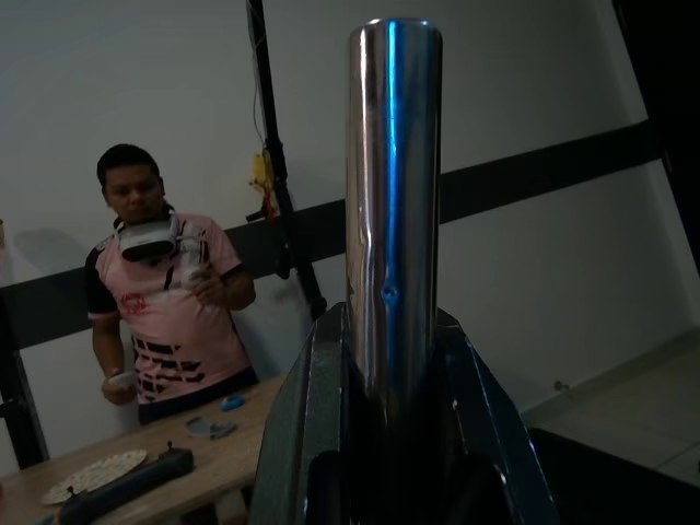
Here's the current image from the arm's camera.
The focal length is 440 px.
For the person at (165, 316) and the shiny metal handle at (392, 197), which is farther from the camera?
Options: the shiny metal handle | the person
the person
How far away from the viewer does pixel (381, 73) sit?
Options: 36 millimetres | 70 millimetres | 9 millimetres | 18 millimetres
70 millimetres
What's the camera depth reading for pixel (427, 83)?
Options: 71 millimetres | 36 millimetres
71 millimetres
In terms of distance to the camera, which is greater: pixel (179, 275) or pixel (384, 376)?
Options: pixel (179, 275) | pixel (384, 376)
pixel (179, 275)
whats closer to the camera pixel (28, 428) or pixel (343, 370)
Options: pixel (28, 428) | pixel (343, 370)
pixel (343, 370)
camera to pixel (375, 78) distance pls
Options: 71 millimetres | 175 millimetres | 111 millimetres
71 millimetres
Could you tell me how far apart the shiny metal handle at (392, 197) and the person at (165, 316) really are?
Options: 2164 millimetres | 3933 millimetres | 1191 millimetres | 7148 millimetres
1191 millimetres
